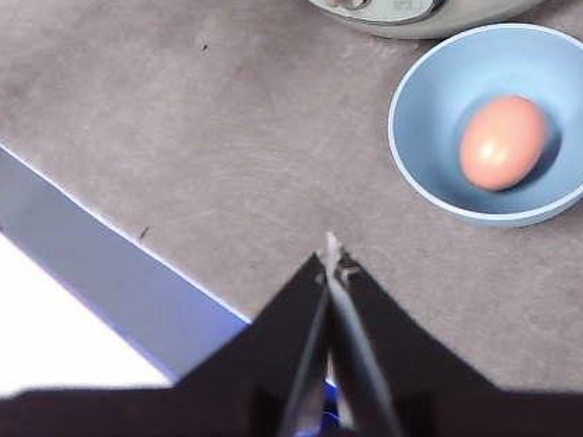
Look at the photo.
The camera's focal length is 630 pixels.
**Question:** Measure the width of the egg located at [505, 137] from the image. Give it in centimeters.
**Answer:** 4.2

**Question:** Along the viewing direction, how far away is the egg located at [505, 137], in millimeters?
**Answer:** 344

